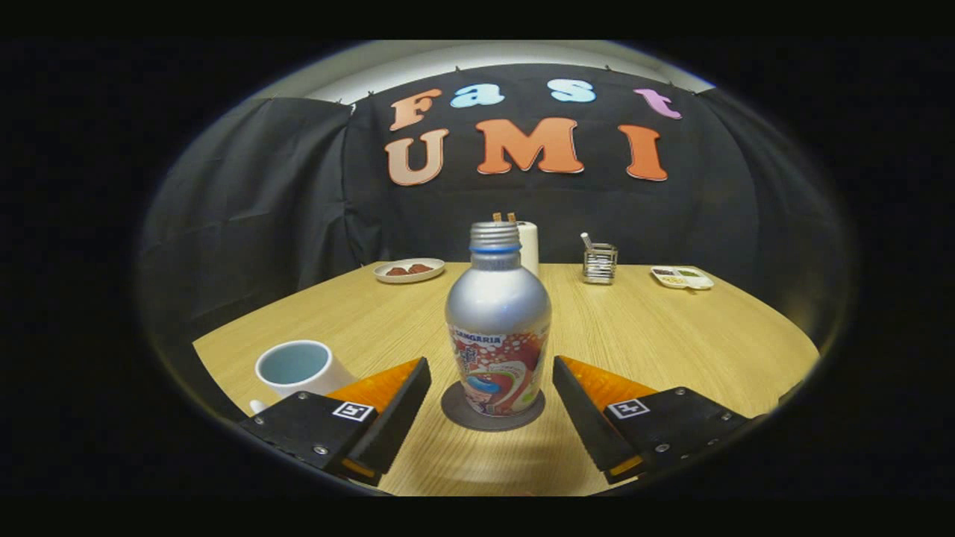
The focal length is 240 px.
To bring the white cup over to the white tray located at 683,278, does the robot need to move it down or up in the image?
up
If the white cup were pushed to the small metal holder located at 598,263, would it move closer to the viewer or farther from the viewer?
farther
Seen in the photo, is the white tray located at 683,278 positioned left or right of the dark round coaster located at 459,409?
right
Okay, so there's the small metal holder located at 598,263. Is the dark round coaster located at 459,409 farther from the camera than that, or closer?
closer
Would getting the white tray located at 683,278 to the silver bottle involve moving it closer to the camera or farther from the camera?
closer
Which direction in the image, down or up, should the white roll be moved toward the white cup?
down
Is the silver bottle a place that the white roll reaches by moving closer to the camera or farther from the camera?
closer
